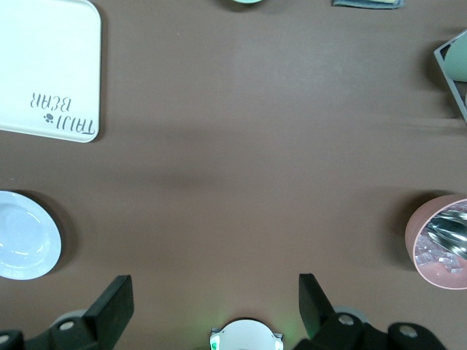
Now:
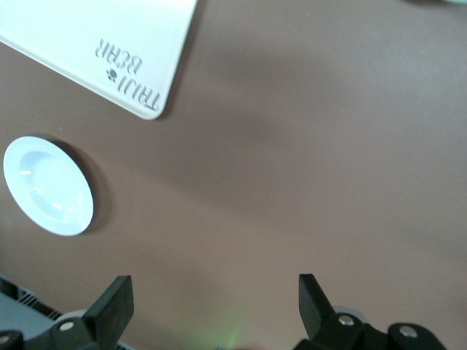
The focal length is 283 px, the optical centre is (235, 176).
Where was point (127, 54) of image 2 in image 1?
[57, 98]
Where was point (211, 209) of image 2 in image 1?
[160, 199]
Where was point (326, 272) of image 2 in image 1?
[264, 214]
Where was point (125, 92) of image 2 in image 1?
[63, 128]
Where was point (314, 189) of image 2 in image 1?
[229, 152]
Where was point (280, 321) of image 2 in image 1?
[249, 276]
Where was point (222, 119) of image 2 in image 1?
[145, 124]
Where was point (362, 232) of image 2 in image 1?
[274, 171]
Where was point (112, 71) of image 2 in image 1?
[48, 115]
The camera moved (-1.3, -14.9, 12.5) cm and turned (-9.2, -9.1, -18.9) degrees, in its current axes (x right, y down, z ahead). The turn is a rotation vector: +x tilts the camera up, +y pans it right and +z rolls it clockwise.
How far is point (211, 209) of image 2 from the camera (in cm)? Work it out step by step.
In image 1: (160, 199)
Lens distortion: small
Corrected for the turn = (160, 199) rotated by (9.2, 9.1, 18.9) degrees = (210, 136)
Parallax in y = 136 - 209 = -73 px
Pixels from centre = 136 - 176 = -40 px
Depth = (focal length × move down - pixels from centre × move ahead) / parallax = (283 × (-14.9) - (-40) × 12.5) / (-73) = (-4216.7 - (-500)) / (-73) = -3716.7 / (-73) = 50.9 cm
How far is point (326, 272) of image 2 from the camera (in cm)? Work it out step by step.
In image 1: (264, 214)
Lens distortion: small
Corrected for the turn = (264, 214) rotated by (9.2, 9.1, 18.9) degrees = (302, 184)
Parallax in y = 184 - 272 = -88 px
Pixels from centre = 184 - 176 = 8 px
Depth = (focal length × move down - pixels from centre × move ahead) / parallax = (283 × (-14.9) - 8 × 12.5) / (-88) = (-4216.7 - 100) / (-88) = -4316.7 / (-88) = 49.1 cm
